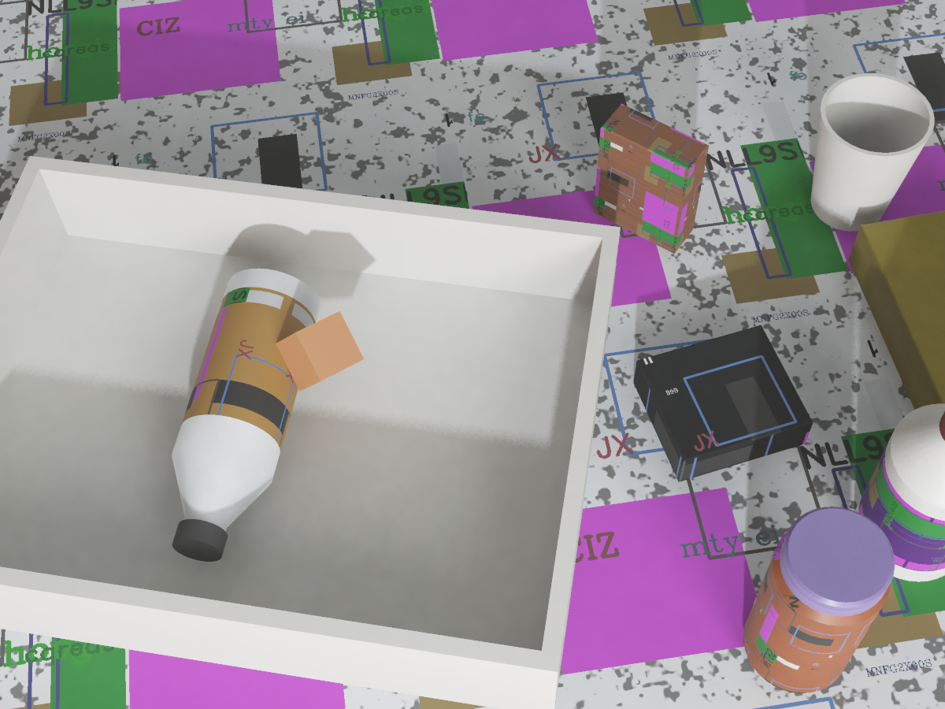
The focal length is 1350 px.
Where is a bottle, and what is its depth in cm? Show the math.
Position in the image: (238, 407)
Endpoints: (192, 558), (284, 273)
Apparent span = sqrt((284 - 192)^2 + (558 - 273)^2) = 299 px
Physical span: about 19.0 cm
Depth = focal length * physical span / apparent span = 1350 * 19.0 / 299 = 85.8 cm
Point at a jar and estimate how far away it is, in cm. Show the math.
Position in the image: (818, 599)
Endpoints: (767, 569), (867, 629)
Apparent span = sqrt((867 - 767)^2 + (629 - 569)^2) = 117 px
Physical span: about 5.8 cm
Depth = focal length * physical span / apparent span = 1350 * 5.8 / 117 = 66.9 cm
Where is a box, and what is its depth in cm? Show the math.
Position in the image: (649, 177)
Endpoints: (598, 154), (697, 202)
Apparent span = sqrt((697 - 598)^2 + (202 - 154)^2) = 110 px
Physical span: about 7.5 cm
Depth = focal length * physical span / apparent span = 1350 * 7.5 / 110 = 92.0 cm
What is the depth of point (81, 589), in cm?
74.1
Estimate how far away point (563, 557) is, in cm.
74.6
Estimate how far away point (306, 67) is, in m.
1.06
